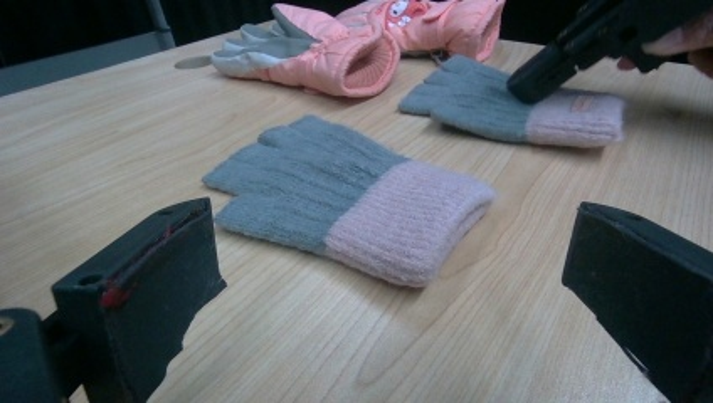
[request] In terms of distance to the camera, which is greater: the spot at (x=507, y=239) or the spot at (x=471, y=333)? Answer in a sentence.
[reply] As for the spot at (x=507, y=239) and the spot at (x=471, y=333), the farther away is the spot at (x=507, y=239).
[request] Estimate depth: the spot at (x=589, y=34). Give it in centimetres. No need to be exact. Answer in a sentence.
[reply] The spot at (x=589, y=34) lies at roughly 22 centimeters from the camera.
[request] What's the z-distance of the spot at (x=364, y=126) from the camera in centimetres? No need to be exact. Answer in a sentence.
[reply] The spot at (x=364, y=126) has a depth from the camera of 28 centimeters.
